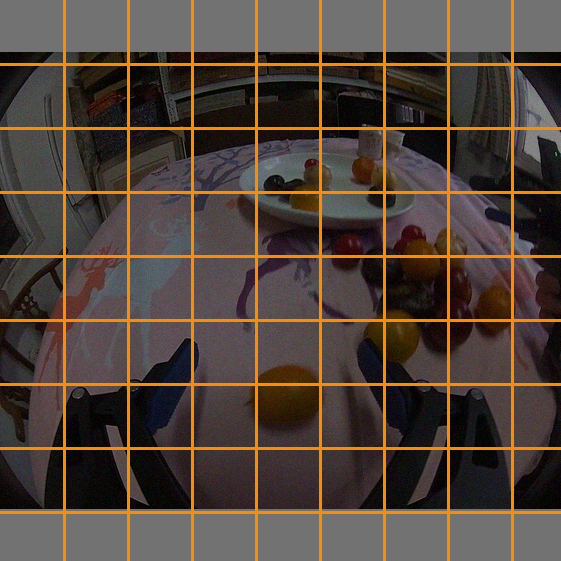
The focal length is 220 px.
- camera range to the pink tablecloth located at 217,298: 18.4cm
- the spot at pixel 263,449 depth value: 10.1cm
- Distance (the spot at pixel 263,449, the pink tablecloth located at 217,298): 12.7cm
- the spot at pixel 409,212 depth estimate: 26.6cm
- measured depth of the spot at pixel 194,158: 53.3cm
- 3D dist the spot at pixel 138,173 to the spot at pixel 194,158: 73.6cm
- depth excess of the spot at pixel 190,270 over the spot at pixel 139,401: 14.9cm
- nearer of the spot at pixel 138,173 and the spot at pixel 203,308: the spot at pixel 203,308
